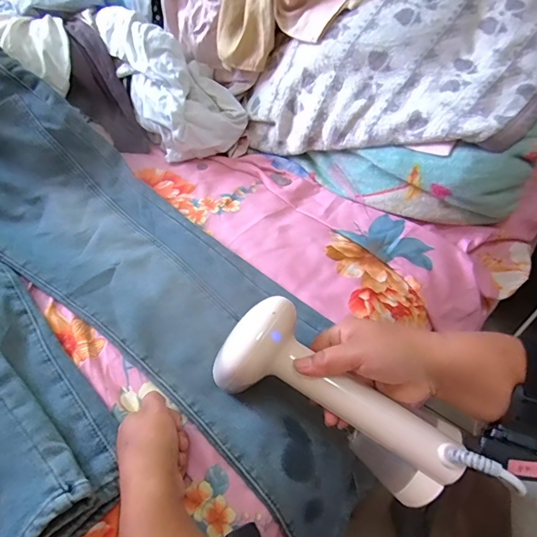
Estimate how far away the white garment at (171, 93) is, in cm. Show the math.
Opposite edges: (110, 6), (220, 153)
Actual size ≈ 31.3 cm
Size in the image = √((220 - 110)² + (153 - 6)²) = 184 px
Focal length ≈ 420 px
Distance = focal length · actual size / size in the image = 420 · 31.3 / 184 = 71.4 cm
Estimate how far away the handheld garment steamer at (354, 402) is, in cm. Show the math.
Opposite edges: (267, 298), (523, 495)
Actual size ≈ 29.7 cm
Size in the image = √((523 - 267)² + (495 - 298)²) = 323 px
Distance = focal length · actual size / size in the image = 420 · 29.7 / 323 = 38.6 cm
